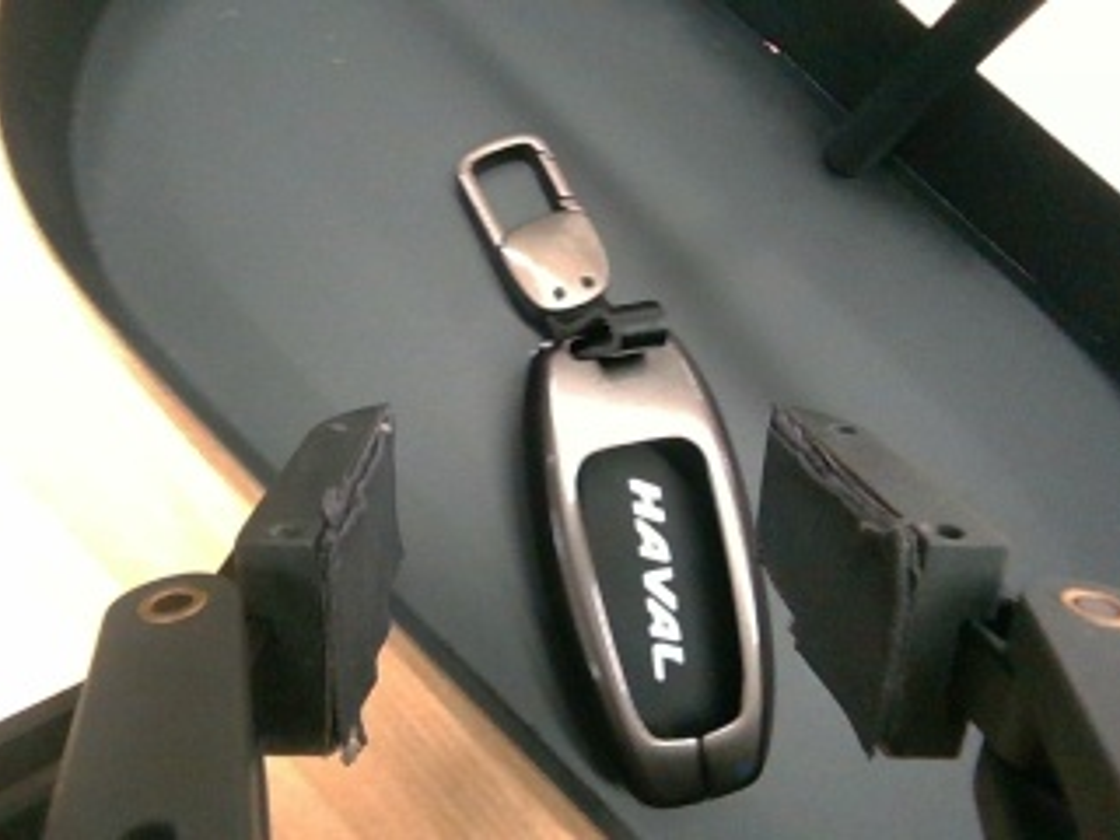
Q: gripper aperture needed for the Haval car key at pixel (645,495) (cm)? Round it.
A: 4 centimeters
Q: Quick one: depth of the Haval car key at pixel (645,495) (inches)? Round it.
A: 6 inches
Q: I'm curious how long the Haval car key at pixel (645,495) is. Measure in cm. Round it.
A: 13 centimeters
